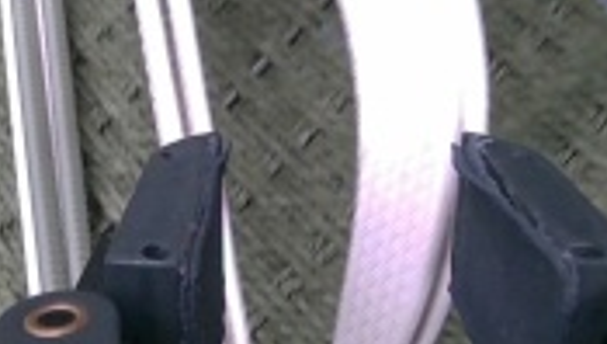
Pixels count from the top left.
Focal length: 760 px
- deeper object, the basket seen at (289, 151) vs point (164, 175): basket seen at (289, 151)
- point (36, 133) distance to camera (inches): 8.4
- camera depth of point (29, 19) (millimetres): 226
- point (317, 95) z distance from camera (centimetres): 20.2
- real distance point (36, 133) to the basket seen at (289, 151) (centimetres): 7.5
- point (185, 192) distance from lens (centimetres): 8.8
